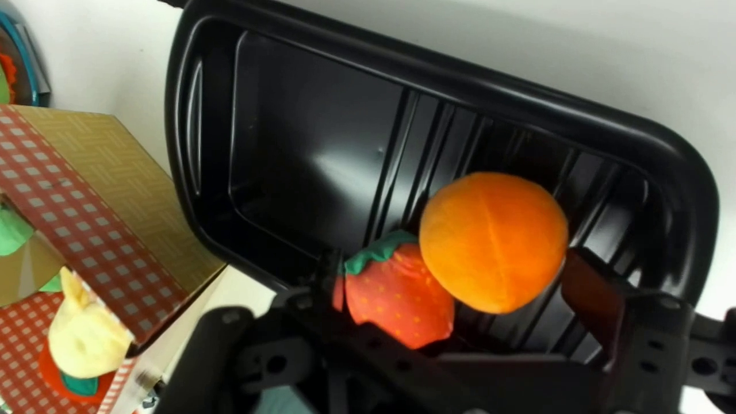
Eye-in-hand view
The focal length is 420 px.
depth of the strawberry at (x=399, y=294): 179 mm
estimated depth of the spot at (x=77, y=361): 267 mm
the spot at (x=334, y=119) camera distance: 214 mm
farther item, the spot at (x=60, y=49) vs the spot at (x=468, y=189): the spot at (x=60, y=49)
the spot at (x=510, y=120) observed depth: 140 mm
